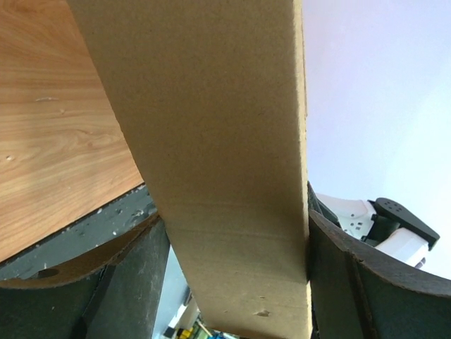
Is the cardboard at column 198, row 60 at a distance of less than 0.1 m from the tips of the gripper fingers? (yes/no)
yes
